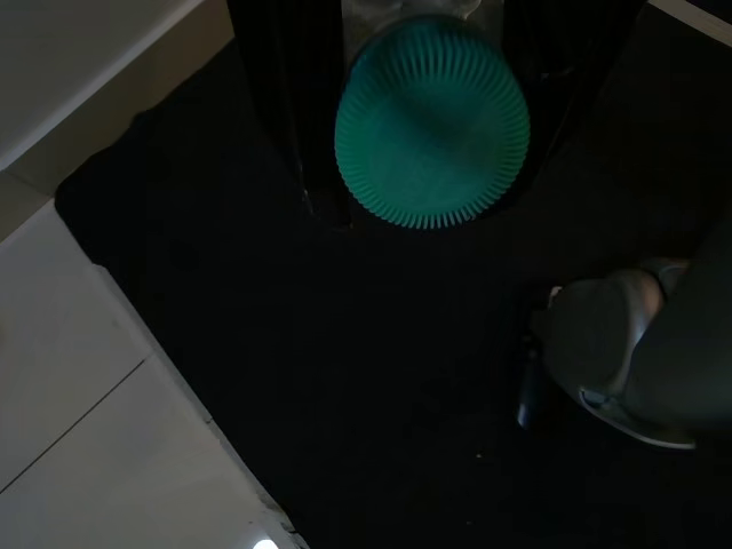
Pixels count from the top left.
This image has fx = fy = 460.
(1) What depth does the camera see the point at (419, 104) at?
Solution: Approximately 6.7 centimeters
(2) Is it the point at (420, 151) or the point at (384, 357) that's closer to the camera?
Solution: The point at (420, 151)
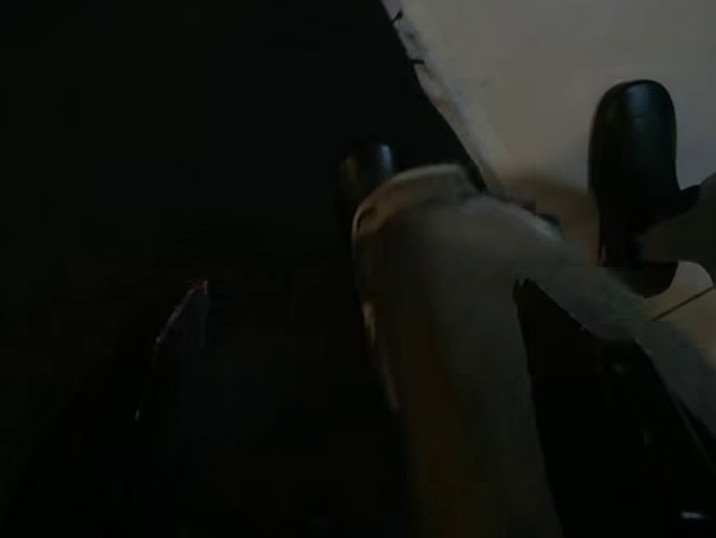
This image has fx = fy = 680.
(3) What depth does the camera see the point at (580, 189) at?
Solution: Approximately 56.9 centimeters
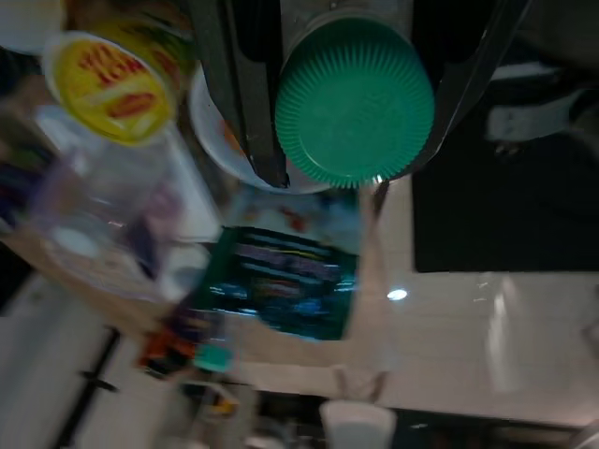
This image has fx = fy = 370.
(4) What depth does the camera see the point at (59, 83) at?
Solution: Approximately 23.9 centimeters
